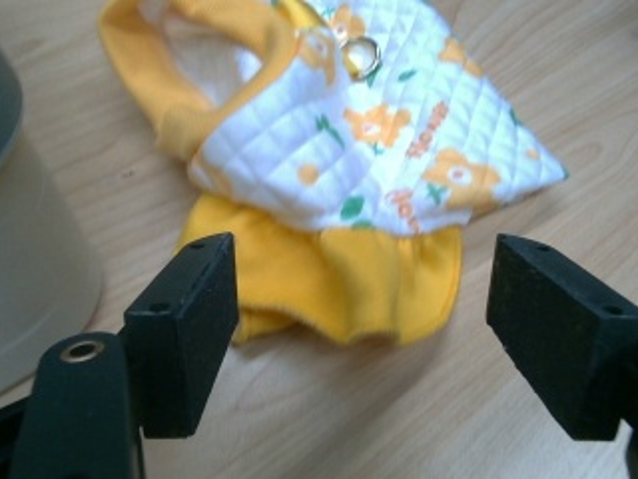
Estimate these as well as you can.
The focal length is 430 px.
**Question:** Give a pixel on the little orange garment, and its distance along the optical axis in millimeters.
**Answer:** (349, 170), 144 millimetres

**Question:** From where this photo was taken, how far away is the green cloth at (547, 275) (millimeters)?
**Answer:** I can't spot any green cloth.

